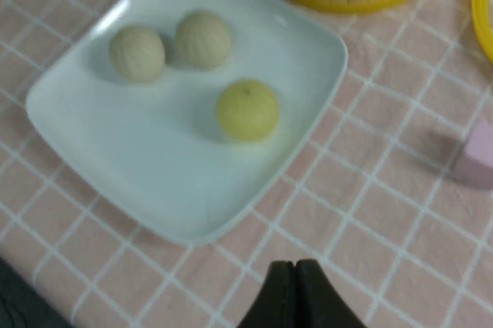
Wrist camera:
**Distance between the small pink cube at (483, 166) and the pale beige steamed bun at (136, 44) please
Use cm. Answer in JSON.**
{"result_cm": 30.9}

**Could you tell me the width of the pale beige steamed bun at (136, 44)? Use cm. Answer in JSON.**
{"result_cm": 4.9}

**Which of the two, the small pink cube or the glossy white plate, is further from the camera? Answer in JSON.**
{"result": "glossy white plate"}

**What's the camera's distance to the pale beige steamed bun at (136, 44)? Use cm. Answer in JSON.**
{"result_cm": 39.0}

